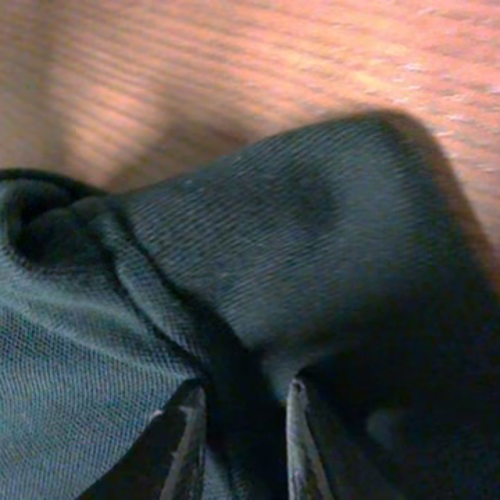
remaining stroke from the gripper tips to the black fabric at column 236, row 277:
1.9 centimeters
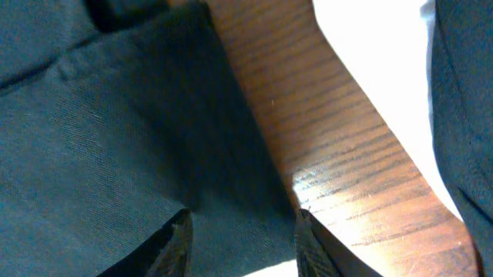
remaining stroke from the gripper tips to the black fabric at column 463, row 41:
1.4 centimeters
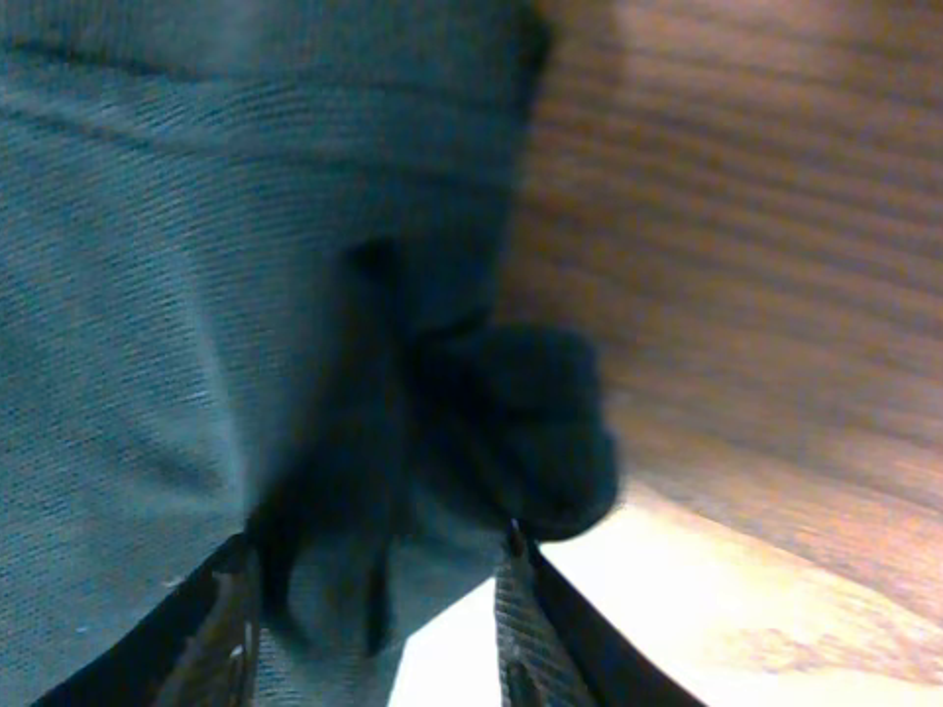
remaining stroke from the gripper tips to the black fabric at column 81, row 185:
2.8 centimeters
